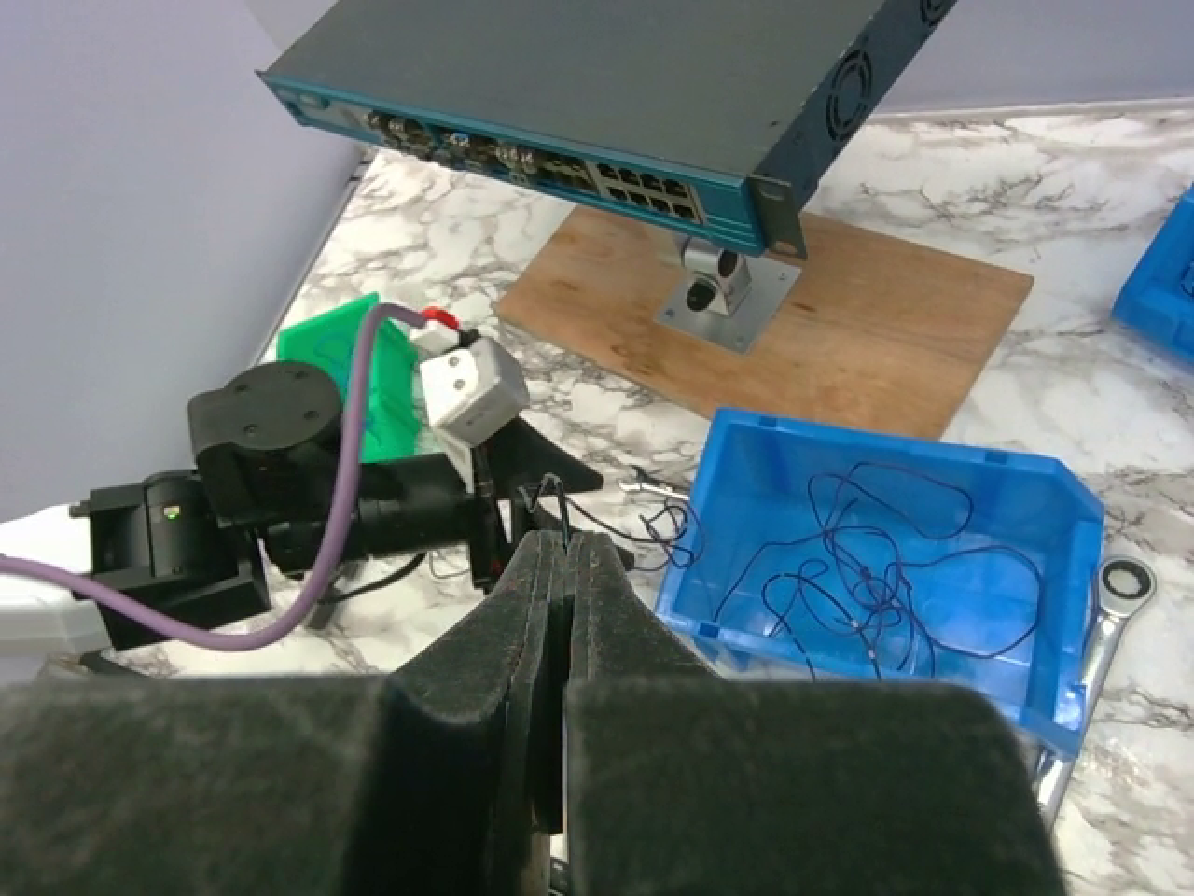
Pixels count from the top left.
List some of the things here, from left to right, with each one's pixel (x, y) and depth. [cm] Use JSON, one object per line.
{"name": "metal wrench", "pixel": [640, 482], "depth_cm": 62.4}
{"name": "thin black cable", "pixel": [680, 514], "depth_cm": 60.0}
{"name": "network switch", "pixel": [719, 122], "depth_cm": 31.2}
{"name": "metal mounting bracket", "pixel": [726, 299], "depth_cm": 63.2}
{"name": "blue plastic bin", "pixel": [821, 551], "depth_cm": 53.9}
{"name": "thin black cable", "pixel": [844, 596], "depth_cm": 52.0}
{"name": "wooden board", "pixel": [875, 333], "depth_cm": 59.7}
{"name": "metal wrench", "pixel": [1125, 585], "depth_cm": 46.9}

